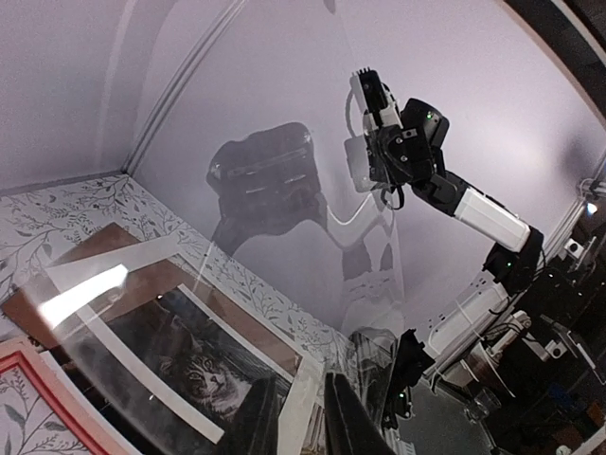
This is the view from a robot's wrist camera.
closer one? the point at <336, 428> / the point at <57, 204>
the point at <336, 428>
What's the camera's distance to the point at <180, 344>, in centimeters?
approximately 40.0 centimetres
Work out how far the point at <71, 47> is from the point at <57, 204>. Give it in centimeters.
approximately 25.7 centimetres
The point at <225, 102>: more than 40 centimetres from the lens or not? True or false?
true
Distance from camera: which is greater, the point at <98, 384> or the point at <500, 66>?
the point at <500, 66>
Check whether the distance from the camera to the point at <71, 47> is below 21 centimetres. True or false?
false
